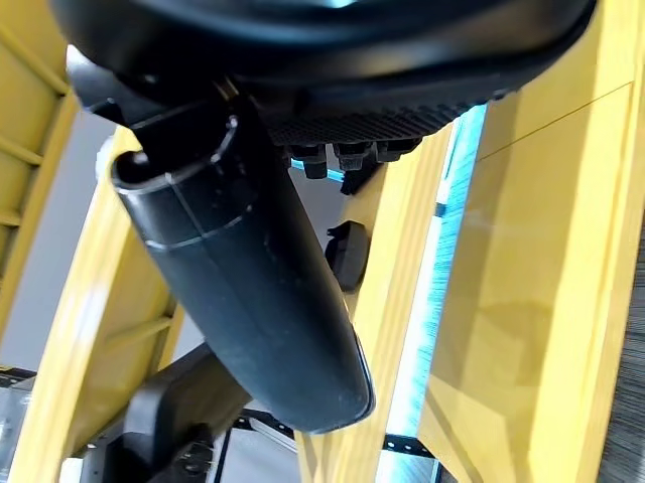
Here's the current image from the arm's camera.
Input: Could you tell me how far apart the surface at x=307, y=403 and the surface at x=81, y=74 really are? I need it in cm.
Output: 9.0 centimetres.
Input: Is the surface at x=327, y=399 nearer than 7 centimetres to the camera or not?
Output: No.
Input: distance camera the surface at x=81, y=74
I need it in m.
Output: 0.047 metres.
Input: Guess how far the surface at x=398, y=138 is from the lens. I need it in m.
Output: 0.076 metres.
